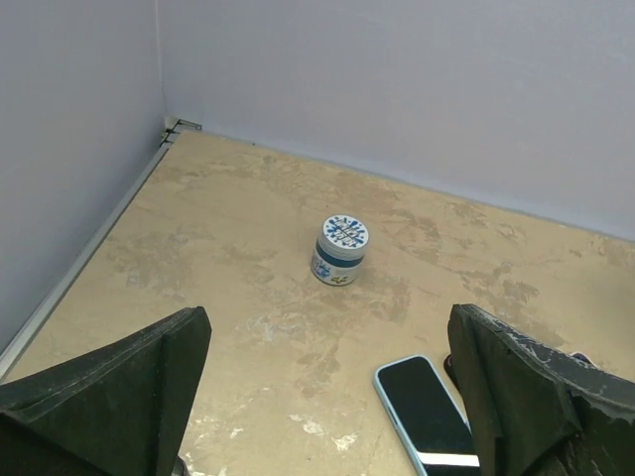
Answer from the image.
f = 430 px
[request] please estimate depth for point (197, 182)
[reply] 64 centimetres
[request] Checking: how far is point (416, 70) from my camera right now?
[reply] 64 centimetres
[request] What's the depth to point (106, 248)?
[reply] 53 centimetres
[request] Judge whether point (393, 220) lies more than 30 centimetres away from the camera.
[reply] yes
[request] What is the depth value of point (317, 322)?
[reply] 51 centimetres
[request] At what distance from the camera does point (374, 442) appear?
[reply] 42 centimetres
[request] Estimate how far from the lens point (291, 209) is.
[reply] 64 centimetres
